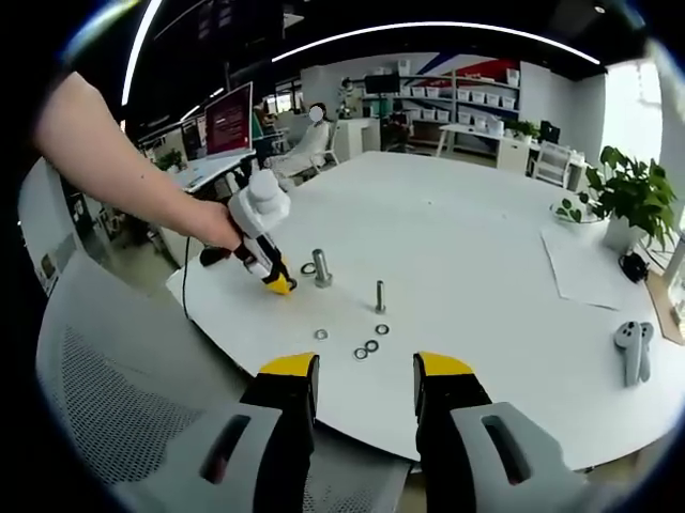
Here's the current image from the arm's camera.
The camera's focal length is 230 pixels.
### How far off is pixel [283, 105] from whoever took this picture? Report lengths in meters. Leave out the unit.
4.776

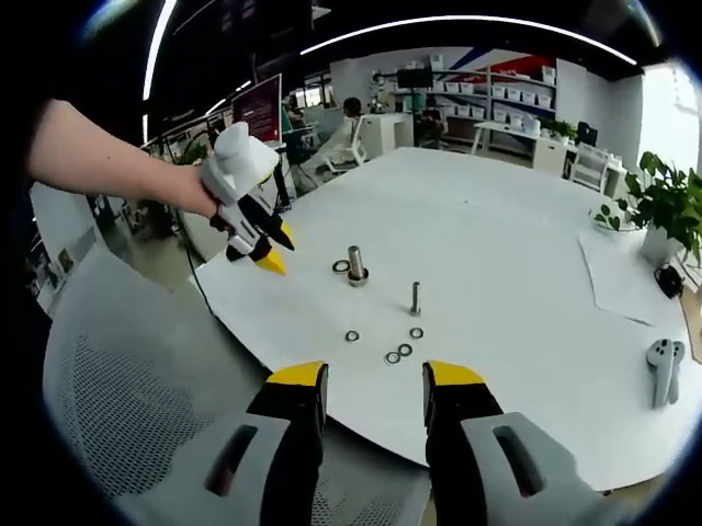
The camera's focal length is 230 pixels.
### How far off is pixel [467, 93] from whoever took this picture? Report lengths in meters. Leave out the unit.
4.259

